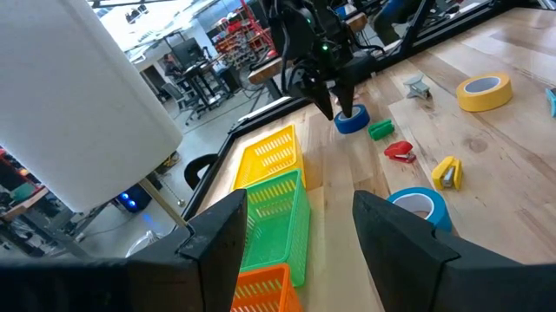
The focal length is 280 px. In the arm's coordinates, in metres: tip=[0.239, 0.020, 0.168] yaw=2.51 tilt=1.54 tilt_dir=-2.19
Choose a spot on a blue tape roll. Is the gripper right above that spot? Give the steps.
Blue tape roll: at (348, 125)
Spot straight below the gripper: below the image
Gap right in the image ≈ 0.062 m
Gap up in the image ≈ 0.400 m
Image right, in the arm's axes = (cos(yaw), sin(yaw)) = (cos(2.51), sin(2.51)) = (-0.807, 0.590)
Image up, in the arm's axes = (-sin(yaw), cos(yaw)) = (-0.590, -0.807)
Move = gap right · image right + gap up · image up = 0.062 · (-0.807, 0.590) + 0.400 · (-0.590, -0.807) = (-0.286, -0.286) m
Goal = tip + move = (0.239, 0.020) + (-0.286, -0.286) = (-0.047, -0.266) m
Length of the move = √((-0.286)² + (-0.286)²) = 0.404 m
Lined up (within 0.02 m)? 0.404 ≥ 0.02, so no
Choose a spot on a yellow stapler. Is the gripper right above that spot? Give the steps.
Yellow stapler: at (446, 173)
Spot straight below the gripper: below the image
Gap right in the image ≈ 0.116 m
Gap up in the image ≈ 0.180 m
Image right, in the arm's axes = (cos(yaw), sin(yaw)) = (cos(2.51), sin(2.51)) = (-0.807, 0.590)
Image up, in the arm's axes = (-sin(yaw), cos(yaw)) = (-0.590, -0.807)
Move = gap right · image right + gap up · image up = 0.116 · (-0.807, 0.590) + 0.180 · (-0.590, -0.807) = (-0.200, -0.077) m
Goal = tip + move = (0.239, 0.020) + (-0.200, -0.077) = (0.039, -0.057) m
Length of the move = √((-0.200)² + (-0.077)²) = 0.214 m
Lined up (within 0.02 m)? 0.214 ≥ 0.02, so no
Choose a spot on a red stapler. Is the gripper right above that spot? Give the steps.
Red stapler: at (398, 152)
Spot straight below the gripper: below the image
Gap right in the image ≈ 0.092 m
Gap up in the image ≈ 0.253 m
Image right, in the arm's axes = (cos(yaw), sin(yaw)) = (cos(2.51), sin(2.51)) = (-0.807, 0.590)
Image up, in the arm's axes = (-sin(yaw), cos(yaw)) = (-0.590, -0.807)
Move = gap right · image right + gap up · image up = 0.092 · (-0.807, 0.590) + 0.253 · (-0.590, -0.807) = (-0.224, -0.150) m
Goal = tip + move = (0.239, 0.020) + (-0.224, -0.150) = (0.015, -0.130) m
Length of the move = √((-0.224)² + (-0.150)²) = 0.270 m
Lined up (within 0.02 m)? 0.270 ≥ 0.02, so no
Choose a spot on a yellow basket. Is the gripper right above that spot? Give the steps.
Yellow basket: at (271, 157)
Spot straight below the gripper: below the image
Gap right in the image ≈ -0.094 m
Gap up in the image ≈ 0.415 m
Image right, in the arm's axes = (cos(yaw), sin(yaw)) = (cos(2.51), sin(2.51)) = (-0.807, 0.590)
Image up, in the arm's axes = (-sin(yaw), cos(yaw)) = (-0.590, -0.807)
Move = gap right · image right + gap up · image up = -0.094 · (-0.807, 0.590) + 0.415 · (-0.590, -0.807) = (-0.169, -0.390) m
Goal = tip + move = (0.239, 0.020) + (-0.169, -0.390) = (0.070, -0.370) m
Length of the move = √((-0.169)² + (-0.390)²) = 0.425 m
Lined up (within 0.02 m)? 0.425 ≥ 0.02, so no
